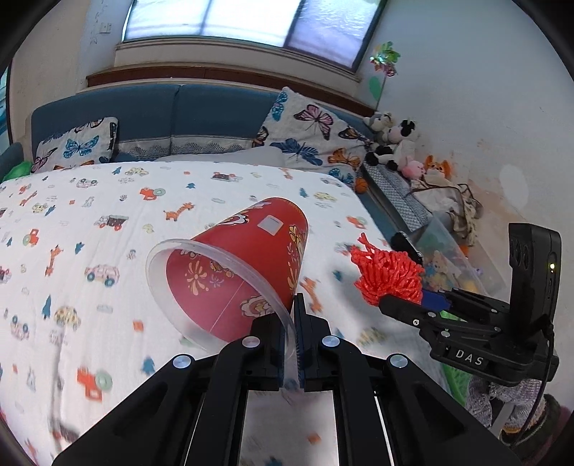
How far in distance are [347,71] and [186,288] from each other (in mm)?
2115

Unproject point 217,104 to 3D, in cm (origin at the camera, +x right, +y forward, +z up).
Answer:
(-33.6, 88.0, 67.8)

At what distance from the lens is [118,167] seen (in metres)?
0.32

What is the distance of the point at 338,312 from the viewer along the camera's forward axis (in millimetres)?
265

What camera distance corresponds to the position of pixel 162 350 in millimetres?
172

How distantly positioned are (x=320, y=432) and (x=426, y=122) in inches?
57.22

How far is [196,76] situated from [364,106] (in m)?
1.15

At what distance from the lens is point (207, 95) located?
33.07 inches

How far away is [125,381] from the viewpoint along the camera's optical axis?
0.14 meters

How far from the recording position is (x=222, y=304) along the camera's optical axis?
0.14 m

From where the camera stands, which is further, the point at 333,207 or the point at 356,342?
the point at 333,207

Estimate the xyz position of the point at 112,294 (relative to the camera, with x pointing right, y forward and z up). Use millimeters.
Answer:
(-195, 186, -57)

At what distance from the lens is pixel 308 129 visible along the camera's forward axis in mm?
966

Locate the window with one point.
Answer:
(244, 21)

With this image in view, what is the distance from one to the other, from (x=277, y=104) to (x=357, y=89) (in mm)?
1147

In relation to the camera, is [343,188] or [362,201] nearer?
[343,188]

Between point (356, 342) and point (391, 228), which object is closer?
point (356, 342)

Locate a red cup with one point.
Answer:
[233,272]

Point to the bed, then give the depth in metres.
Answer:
(107, 200), 0.265 metres

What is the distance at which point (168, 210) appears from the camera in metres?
0.29
